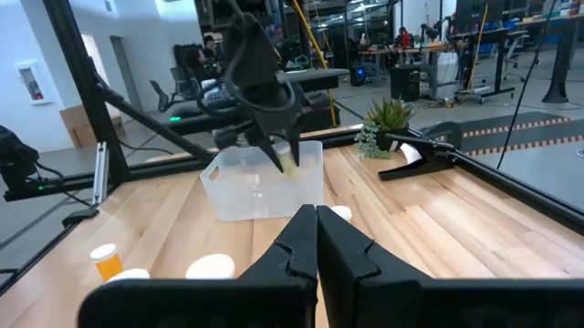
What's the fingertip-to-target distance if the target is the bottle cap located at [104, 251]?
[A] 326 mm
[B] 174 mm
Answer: [A]
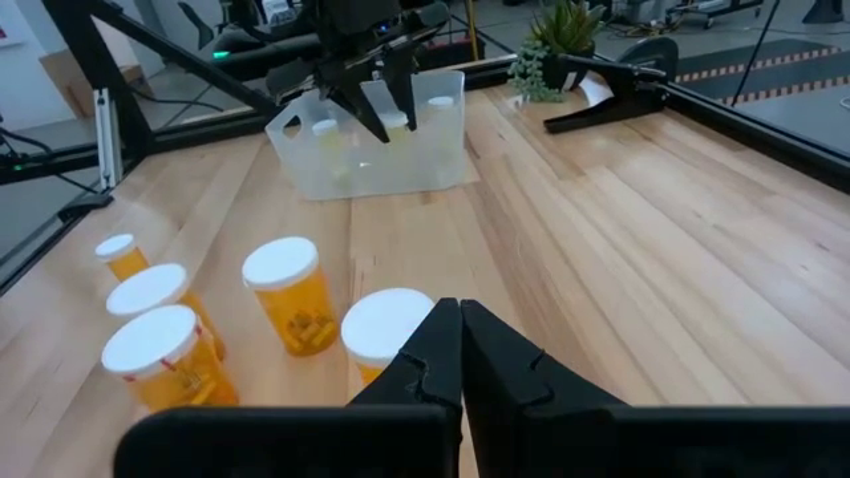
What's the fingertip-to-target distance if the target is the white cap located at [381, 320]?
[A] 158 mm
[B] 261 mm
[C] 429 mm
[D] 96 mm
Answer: [D]
